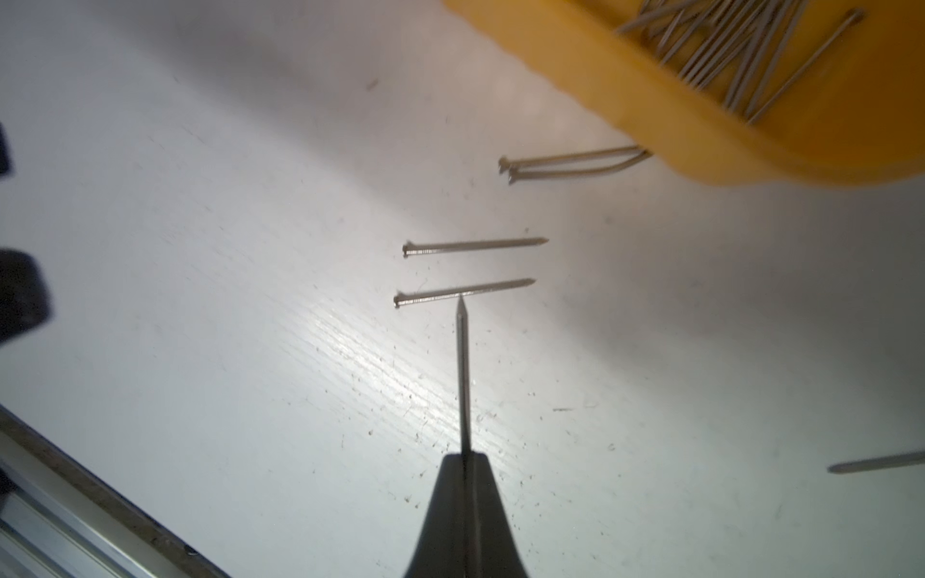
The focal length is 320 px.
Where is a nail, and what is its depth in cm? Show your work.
Position in the image: (419, 297)
Edge pixels: (394, 300), (528, 278)
Size in the image = sqrt((528 - 394)^2 + (300 - 278)^2) = 136 px
Real size ≈ 7.2 cm
Distance = focal length * real size / size in the image = 320 * 7.2 / 136 = 16.9 cm
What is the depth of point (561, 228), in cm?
16.5
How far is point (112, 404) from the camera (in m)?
0.200
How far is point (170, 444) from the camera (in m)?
0.198
